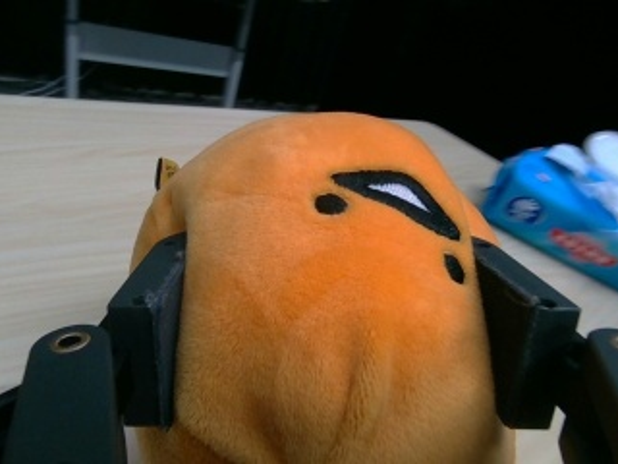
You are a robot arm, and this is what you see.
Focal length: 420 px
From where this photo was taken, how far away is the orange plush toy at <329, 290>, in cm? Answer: 7.3
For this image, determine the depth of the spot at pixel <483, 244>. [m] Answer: 0.095
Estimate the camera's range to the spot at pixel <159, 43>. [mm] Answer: 1860
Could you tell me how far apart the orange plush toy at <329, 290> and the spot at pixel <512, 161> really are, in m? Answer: 0.442
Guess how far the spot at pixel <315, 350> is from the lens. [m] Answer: 0.068
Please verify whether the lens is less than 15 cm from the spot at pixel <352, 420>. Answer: Yep
